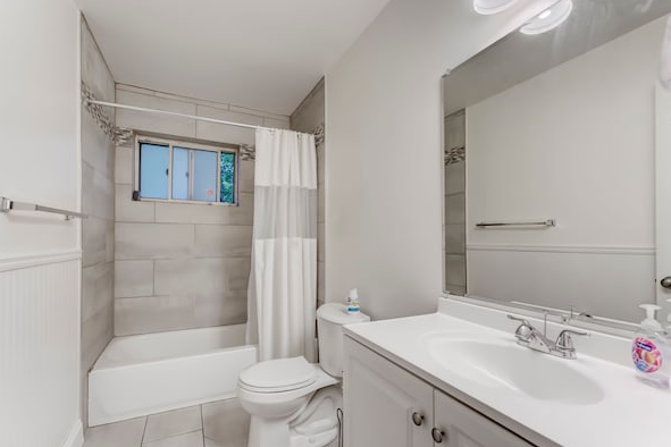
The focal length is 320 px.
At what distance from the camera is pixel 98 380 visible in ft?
6.27

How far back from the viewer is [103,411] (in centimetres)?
191

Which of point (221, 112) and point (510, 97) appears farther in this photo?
point (221, 112)

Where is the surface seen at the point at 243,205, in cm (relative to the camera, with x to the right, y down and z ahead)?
(-87, -16, 308)

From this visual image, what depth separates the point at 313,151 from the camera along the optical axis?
2453mm

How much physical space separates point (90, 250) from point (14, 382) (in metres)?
1.00

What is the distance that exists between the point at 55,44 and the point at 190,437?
2.06m

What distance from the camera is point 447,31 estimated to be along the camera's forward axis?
1366 mm

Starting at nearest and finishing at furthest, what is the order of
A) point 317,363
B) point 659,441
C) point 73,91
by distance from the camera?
point 659,441
point 73,91
point 317,363

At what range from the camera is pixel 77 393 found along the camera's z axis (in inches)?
67.3

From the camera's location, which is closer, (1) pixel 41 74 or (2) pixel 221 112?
(1) pixel 41 74

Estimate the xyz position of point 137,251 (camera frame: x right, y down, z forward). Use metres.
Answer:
(-1.62, 0.23, 2.66)

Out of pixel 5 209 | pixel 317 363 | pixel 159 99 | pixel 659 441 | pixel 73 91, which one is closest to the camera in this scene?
pixel 659 441

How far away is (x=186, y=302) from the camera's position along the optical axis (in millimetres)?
2807

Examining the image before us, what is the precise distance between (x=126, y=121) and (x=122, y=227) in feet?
2.79

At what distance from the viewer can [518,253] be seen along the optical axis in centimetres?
111

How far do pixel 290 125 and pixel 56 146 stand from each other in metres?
2.07

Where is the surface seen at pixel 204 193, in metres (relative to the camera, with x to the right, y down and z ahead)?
(-1.21, -0.27, 3.02)

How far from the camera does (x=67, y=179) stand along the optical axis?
5.27 ft

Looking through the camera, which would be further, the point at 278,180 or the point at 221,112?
the point at 221,112

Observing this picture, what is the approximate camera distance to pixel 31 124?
1.25 metres

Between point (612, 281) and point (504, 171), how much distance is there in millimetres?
486

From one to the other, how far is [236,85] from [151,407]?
2.39 m
